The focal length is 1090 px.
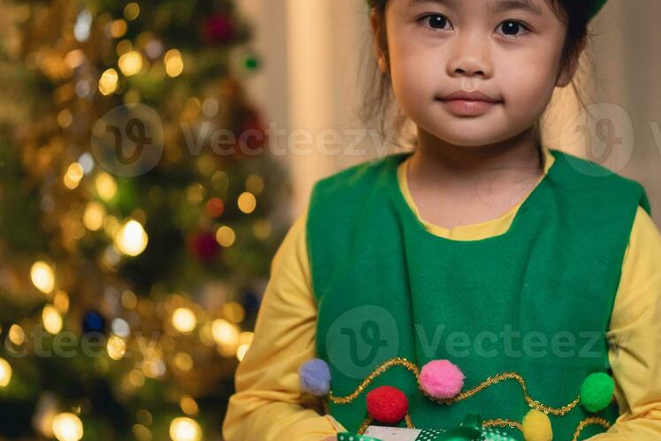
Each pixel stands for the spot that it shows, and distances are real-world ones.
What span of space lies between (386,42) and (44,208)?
53.5 inches

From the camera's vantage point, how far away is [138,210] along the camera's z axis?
7.99ft

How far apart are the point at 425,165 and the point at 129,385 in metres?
1.24

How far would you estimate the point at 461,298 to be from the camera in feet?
4.36

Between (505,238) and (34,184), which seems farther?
(34,184)

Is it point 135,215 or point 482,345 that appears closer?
point 482,345

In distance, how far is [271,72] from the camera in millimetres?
2936

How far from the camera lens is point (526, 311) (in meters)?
1.30

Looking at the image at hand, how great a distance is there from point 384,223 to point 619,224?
30 centimetres

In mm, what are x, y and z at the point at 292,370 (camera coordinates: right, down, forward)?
(-48, 196, 1450)

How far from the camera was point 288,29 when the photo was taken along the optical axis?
290 cm

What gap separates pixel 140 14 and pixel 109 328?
70cm

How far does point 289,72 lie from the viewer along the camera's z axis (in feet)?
9.54

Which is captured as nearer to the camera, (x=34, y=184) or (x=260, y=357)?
(x=260, y=357)

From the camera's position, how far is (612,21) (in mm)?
2720

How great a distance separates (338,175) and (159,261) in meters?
1.02

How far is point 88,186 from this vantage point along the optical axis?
2.45 meters

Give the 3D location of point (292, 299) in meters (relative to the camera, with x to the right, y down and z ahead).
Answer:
(-0.05, 0.10, 1.45)

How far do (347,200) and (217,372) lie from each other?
1081 millimetres

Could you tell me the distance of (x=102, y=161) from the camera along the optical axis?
244 cm

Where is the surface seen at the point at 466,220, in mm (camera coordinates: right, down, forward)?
(173, 0, 1383)
